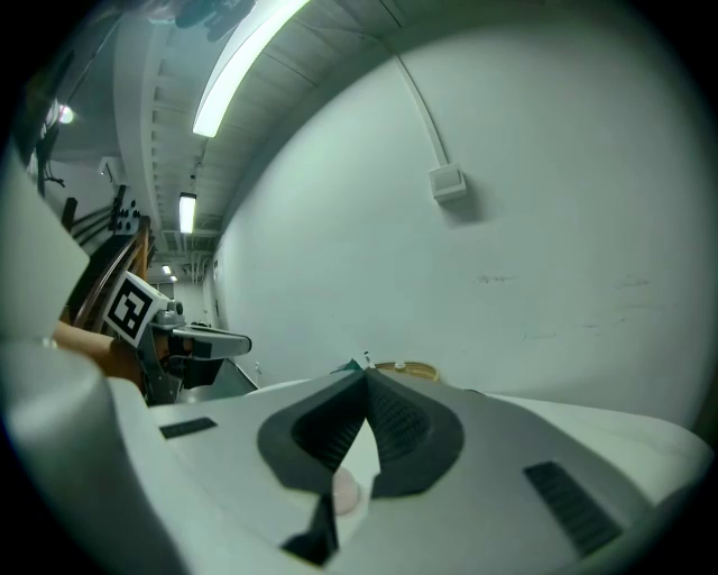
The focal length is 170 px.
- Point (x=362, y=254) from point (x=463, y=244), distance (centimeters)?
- 33.0 cm
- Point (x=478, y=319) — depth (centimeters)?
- 38.3 cm
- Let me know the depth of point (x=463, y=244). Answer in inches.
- 15.7 in
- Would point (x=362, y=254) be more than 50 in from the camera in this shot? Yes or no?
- no
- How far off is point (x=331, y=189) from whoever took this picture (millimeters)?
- 682 mm
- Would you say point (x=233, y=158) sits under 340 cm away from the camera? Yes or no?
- yes
